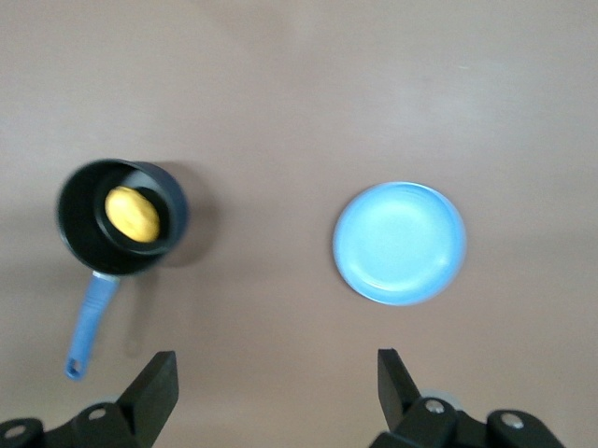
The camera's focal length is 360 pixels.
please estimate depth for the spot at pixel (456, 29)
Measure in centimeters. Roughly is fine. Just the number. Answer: 51
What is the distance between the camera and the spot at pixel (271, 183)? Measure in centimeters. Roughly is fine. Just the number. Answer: 57
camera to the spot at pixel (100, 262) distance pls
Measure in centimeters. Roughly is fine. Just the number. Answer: 54
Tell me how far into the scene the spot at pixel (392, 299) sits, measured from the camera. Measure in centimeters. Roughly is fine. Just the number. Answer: 59
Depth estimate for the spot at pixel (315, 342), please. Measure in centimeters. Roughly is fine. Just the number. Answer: 62
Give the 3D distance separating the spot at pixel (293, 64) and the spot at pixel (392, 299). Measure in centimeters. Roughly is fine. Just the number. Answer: 39
